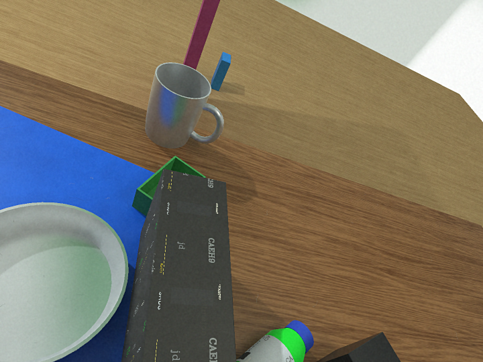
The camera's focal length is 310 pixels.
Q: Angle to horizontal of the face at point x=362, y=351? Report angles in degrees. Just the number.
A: 0
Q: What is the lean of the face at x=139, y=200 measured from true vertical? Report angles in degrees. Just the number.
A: 0
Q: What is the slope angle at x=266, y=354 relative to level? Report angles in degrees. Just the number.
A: 29
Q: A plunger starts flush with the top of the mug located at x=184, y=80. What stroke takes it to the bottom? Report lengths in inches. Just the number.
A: 3.5
